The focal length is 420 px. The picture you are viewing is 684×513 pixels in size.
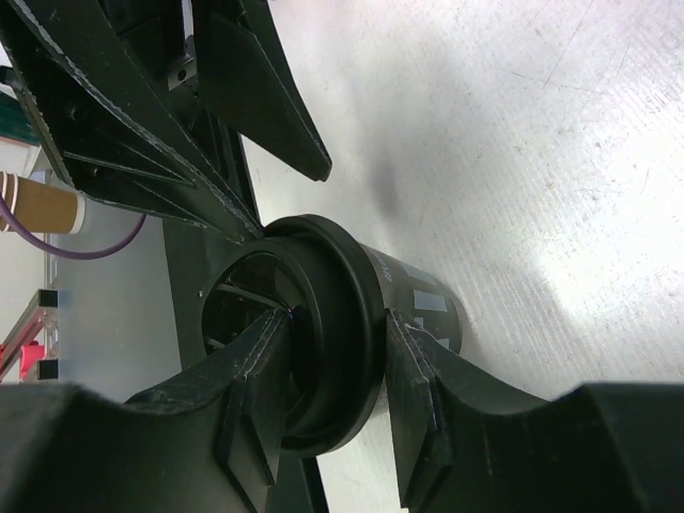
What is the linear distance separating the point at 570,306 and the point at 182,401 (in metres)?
0.169

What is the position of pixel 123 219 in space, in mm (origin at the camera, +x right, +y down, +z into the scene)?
(-279, -46, 539)

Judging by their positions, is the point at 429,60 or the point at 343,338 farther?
the point at 429,60

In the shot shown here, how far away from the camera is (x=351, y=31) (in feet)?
0.981

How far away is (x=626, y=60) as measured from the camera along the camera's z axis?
0.180 m

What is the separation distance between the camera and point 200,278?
15.27 inches

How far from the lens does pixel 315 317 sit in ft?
0.426

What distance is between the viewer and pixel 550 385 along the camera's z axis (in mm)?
182

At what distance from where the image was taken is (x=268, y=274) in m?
0.154

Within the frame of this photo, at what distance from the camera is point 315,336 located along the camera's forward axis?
5.10 inches

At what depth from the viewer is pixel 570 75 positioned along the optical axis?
0.639ft

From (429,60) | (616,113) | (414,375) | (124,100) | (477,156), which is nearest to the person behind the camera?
(414,375)

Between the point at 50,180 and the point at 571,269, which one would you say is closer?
the point at 571,269

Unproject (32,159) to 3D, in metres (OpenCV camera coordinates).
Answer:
(-0.558, -0.173, 0.755)

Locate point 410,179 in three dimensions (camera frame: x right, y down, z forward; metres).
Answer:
(0.042, -0.045, 0.247)

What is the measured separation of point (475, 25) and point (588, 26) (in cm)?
6.1

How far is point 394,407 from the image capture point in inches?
4.67

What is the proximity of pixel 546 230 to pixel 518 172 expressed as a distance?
32mm

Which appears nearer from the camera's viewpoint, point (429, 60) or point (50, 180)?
point (429, 60)

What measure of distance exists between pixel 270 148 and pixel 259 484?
150 mm

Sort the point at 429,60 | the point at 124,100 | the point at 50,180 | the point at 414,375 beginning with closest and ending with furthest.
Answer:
the point at 414,375 < the point at 124,100 < the point at 429,60 < the point at 50,180

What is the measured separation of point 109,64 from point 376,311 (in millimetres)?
110

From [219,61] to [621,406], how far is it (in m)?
0.193
